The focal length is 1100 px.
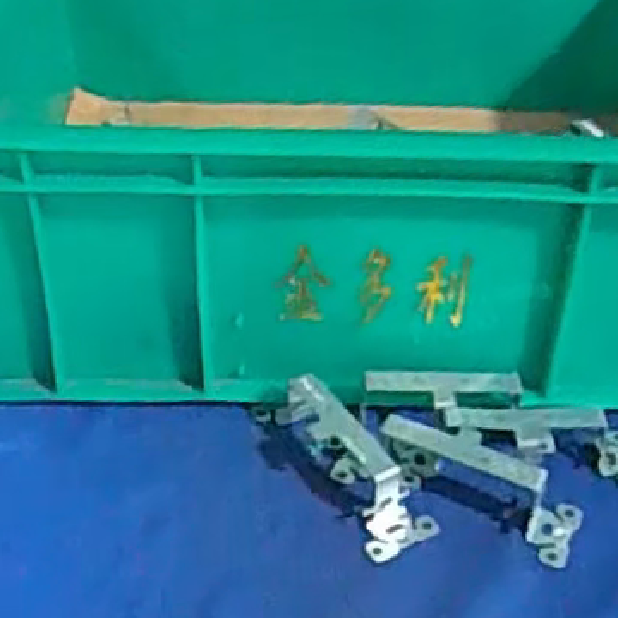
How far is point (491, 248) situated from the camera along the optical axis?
46.8cm

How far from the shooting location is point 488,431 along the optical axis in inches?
18.72

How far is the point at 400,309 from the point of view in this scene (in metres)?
0.49

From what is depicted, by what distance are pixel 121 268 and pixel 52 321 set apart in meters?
0.04

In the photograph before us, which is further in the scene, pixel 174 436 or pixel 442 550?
pixel 174 436

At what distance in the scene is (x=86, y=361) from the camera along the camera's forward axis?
50.9cm

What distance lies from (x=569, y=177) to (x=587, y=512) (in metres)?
0.15

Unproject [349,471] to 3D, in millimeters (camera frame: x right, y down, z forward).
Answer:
(18, 71, 487)

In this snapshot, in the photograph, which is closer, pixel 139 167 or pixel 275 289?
pixel 139 167

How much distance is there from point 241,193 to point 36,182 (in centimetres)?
8.1

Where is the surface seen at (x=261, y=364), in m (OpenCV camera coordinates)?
(-0.022, 0.026, 0.511)

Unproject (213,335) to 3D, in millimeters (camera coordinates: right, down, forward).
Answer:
(-43, 12, 501)

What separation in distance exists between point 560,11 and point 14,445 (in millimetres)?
432

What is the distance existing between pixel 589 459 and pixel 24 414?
256 millimetres

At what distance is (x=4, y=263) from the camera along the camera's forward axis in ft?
1.55

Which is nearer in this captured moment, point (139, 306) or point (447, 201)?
point (447, 201)

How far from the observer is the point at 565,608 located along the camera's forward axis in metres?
0.44

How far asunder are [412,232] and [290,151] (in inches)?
2.60

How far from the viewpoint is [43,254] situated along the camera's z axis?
0.47m

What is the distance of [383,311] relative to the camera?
49.3cm

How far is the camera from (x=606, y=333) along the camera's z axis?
1.639 feet
